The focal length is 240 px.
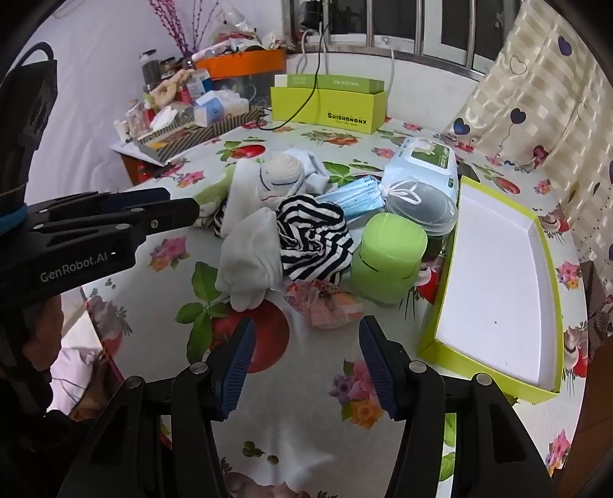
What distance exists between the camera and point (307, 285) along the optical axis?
0.170 metres

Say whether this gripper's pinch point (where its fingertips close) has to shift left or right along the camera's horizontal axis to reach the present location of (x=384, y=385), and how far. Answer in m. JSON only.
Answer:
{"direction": "right", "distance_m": 0.029}

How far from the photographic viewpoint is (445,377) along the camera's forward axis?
0.231 ft

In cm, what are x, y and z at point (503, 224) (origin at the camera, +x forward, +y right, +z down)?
(26.0, 29.7, -5.5)

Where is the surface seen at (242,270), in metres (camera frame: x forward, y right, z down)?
(0.169, -0.046, 0.007)

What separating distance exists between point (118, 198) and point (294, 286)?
148mm

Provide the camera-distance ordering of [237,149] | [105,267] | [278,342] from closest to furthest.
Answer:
[105,267]
[278,342]
[237,149]

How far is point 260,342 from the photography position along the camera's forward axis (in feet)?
0.568

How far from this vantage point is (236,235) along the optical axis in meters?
0.174

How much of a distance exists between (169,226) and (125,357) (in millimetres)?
140

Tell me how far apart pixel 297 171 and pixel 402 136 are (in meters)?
0.417

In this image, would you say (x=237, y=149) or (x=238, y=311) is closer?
(x=238, y=311)

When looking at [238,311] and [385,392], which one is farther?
[238,311]

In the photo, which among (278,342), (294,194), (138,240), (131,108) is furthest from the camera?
(131,108)

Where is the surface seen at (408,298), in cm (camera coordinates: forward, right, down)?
(19.4, 9.1, 3.3)

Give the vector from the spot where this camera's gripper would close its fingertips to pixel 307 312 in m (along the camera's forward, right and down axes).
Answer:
(0.036, 0.000, 0.001)

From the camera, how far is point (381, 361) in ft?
0.271

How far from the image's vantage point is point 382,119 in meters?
0.503

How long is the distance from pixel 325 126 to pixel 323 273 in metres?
0.448

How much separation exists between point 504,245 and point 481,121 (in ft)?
1.275

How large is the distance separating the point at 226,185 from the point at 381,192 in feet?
0.576

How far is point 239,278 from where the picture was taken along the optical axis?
0.171 meters

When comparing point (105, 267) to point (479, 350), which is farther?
point (479, 350)

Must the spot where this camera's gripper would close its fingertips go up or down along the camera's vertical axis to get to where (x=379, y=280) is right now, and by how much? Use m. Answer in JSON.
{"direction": "up", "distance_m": 0.022}

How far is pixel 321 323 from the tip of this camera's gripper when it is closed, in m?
0.034

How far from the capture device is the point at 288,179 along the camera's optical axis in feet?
0.657

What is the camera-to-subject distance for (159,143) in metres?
0.531
